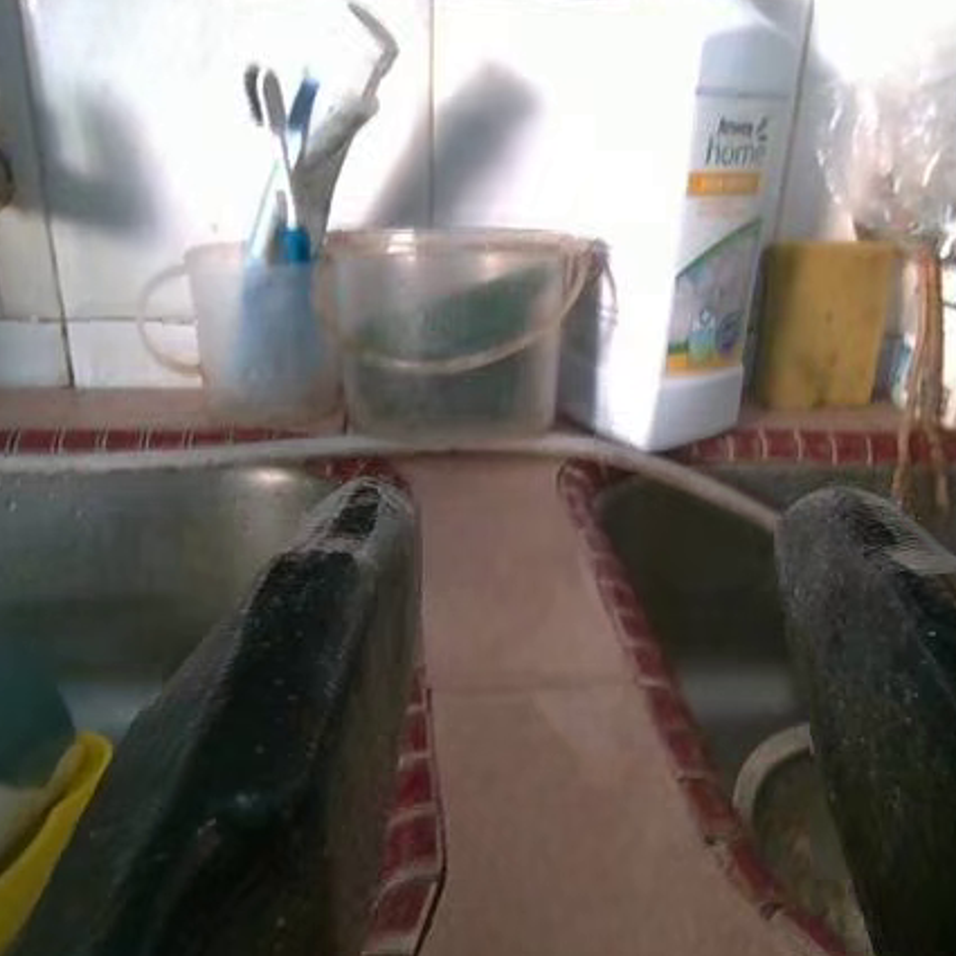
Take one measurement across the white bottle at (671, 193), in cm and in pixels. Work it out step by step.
Actual size ≈ 8.3 cm
Edges: (594, 184), (775, 207)
Size in pixels = √((775 − 594)² + (207 − 184)²) = 182 px
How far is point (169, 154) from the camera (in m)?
0.44
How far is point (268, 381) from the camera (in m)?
0.42
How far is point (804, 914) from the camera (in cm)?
19.3
